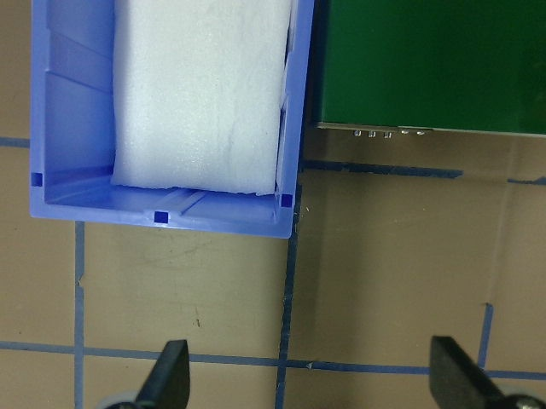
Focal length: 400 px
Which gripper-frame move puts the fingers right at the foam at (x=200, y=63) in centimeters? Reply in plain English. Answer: I'd say 8.9 cm left, 17.1 cm up and 25.1 cm forward.
